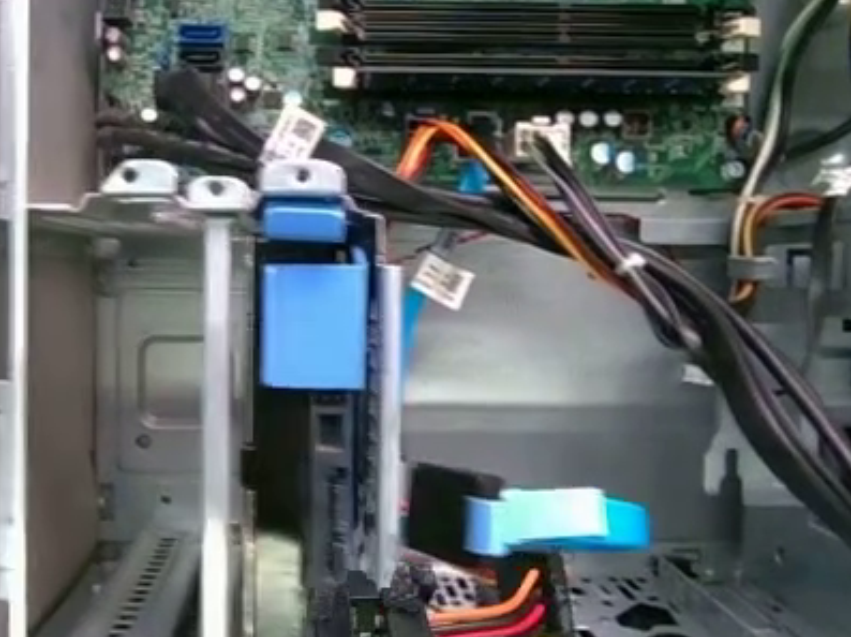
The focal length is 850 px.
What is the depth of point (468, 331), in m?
0.336
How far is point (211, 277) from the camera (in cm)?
18.1
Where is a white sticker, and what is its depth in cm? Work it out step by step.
Location: (440, 279)
Endpoints: (417, 268), (467, 293)
Apparent size = sqrt((467 - 417)^2 + (293 - 268)^2) = 56 px
True size ≈ 1.9 cm
Depth = focal length * true size / apparent size = 850 * 1.9 / 56 = 28.8 cm
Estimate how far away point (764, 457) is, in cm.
21.8
